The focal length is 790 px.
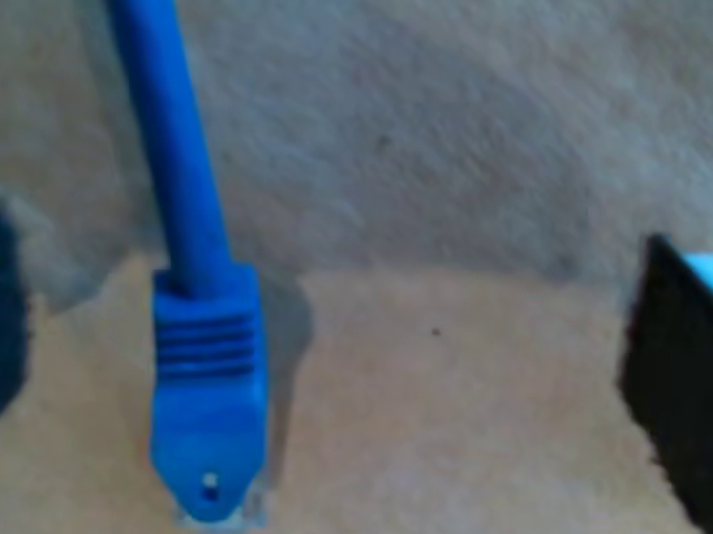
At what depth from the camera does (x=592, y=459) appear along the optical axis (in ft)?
0.36

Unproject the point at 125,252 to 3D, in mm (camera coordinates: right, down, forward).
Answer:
(-28, -2, 98)

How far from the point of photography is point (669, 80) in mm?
92

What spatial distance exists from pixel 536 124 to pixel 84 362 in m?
0.06

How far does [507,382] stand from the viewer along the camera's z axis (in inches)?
4.15

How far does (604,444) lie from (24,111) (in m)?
0.09

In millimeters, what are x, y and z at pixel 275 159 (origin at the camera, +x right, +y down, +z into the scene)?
(-10, -13, 94)

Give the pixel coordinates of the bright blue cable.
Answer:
[167, 119]

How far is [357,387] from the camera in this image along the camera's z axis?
105mm

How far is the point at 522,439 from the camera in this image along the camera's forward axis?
10.8 cm

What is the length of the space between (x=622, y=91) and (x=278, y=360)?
0.05 metres

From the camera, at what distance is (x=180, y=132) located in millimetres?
84

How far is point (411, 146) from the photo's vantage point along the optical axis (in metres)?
0.09

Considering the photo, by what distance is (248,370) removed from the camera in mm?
85
